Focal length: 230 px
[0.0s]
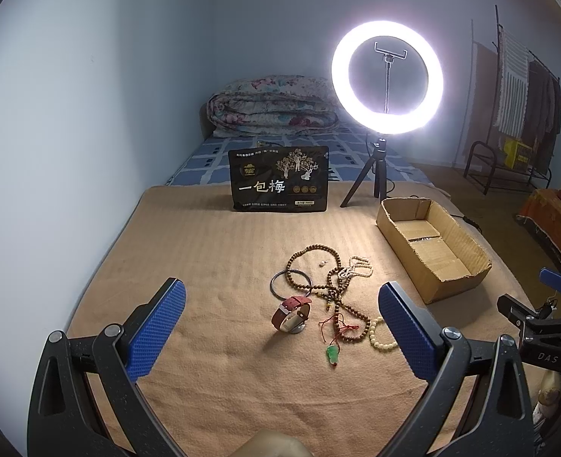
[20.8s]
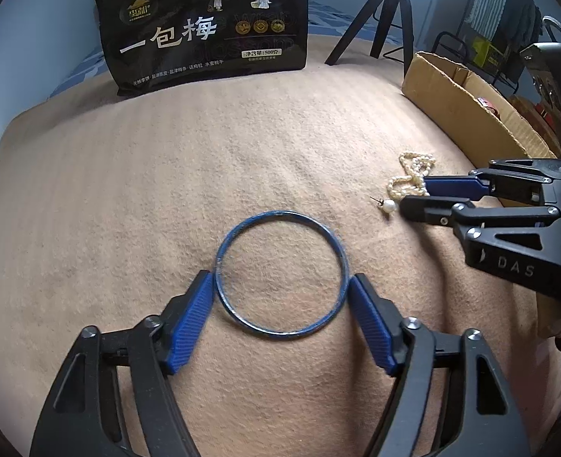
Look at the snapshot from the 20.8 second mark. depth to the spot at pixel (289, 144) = 16.5 centimetres.
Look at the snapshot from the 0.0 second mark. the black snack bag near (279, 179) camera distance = 54.9 centimetres.
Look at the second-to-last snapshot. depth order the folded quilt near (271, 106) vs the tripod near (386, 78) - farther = The folded quilt.
